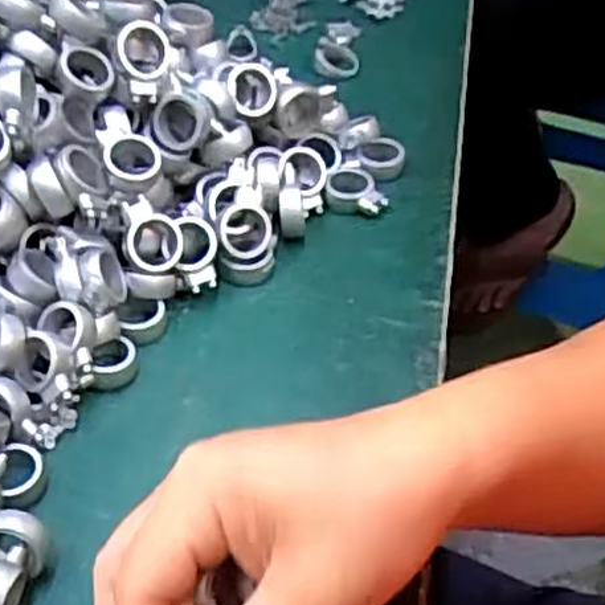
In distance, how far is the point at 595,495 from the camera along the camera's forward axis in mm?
303

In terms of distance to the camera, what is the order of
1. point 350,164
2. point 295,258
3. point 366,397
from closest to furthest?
1. point 366,397
2. point 295,258
3. point 350,164

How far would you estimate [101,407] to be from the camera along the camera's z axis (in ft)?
1.19

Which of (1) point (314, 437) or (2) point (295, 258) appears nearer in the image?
(1) point (314, 437)

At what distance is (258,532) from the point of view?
239mm

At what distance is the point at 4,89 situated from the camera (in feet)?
1.20

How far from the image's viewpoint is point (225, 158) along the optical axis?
44.4 centimetres

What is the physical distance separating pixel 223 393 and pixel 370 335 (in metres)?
0.07

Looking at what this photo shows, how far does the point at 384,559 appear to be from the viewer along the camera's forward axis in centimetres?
24.5

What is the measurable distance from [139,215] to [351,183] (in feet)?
0.41

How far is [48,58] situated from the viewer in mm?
407

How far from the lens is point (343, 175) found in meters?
0.47

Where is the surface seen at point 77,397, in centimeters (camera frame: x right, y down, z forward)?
(-9.5, 4.0, 36.3)

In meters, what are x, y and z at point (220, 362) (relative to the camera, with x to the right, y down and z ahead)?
(-0.036, 0.027, 0.386)

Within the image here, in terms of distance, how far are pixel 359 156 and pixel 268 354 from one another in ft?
0.46

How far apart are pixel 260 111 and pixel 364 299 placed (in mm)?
111

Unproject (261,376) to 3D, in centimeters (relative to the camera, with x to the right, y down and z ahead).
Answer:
(-1.8, 3.3, 38.1)

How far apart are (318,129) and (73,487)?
238mm

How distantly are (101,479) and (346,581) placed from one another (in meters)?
0.13

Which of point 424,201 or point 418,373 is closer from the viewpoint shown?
point 418,373

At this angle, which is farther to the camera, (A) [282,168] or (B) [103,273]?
(A) [282,168]

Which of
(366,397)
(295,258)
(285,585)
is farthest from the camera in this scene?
(295,258)

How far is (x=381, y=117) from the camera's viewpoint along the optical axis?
20.58 inches
